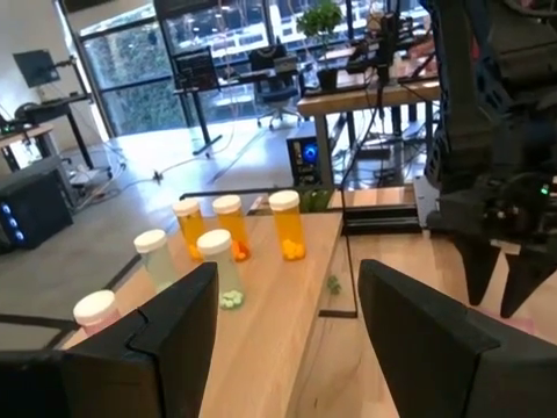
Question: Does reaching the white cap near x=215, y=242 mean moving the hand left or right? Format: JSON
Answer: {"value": "left"}

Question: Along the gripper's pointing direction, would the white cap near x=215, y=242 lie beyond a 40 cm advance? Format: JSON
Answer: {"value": false}

